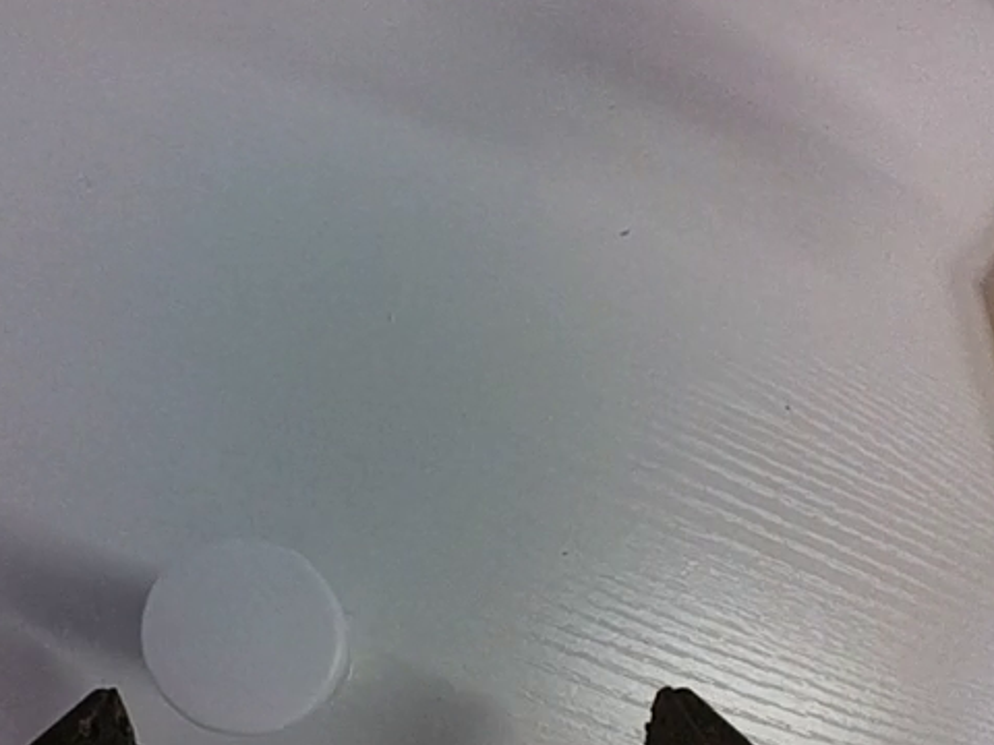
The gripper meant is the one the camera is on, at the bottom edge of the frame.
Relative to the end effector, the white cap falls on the left.
